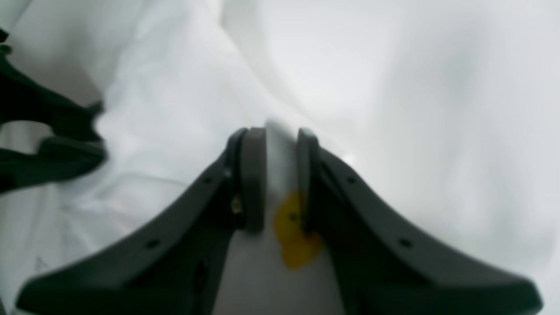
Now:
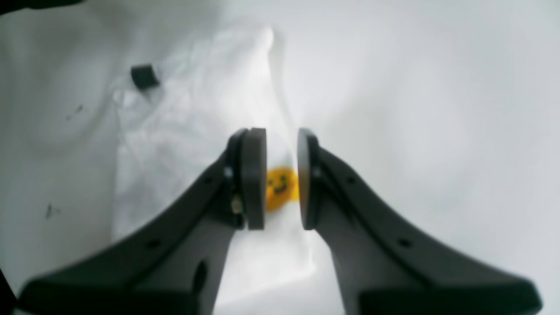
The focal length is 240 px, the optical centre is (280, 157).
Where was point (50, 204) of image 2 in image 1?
[42, 257]
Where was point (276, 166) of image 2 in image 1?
hidden
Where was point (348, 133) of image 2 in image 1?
[466, 184]
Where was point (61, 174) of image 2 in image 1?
[55, 219]
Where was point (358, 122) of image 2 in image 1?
[489, 162]
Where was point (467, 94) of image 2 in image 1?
out of view
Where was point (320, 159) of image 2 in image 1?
on the gripper
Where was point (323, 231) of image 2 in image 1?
on the gripper
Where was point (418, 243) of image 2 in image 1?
on the gripper
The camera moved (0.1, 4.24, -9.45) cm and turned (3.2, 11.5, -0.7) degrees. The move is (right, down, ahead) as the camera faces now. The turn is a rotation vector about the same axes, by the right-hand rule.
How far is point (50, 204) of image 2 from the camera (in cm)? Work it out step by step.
Match in image 1: (42, 257)
Lens distortion: small
With the camera's turn undone = (42, 257) rotated by (-3.2, -11.5, 0.7) degrees = (-92, 300)
Disparity in x = -92 - 50 = -142 px
Pixels from centre = -92 - 280 = -372 px
Depth = (focal length * move right - pixels from centre * move ahead) / disparity = (240 * 0.1 - (-372) * (-9.45)) / (-142) = (24 - 3515.4) / (-142) = -3491.4 / (-142) = 24.6 cm
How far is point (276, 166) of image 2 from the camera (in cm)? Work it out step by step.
Match in image 1: hidden, so can't triangulate
Depth by eye: about 21.7 cm
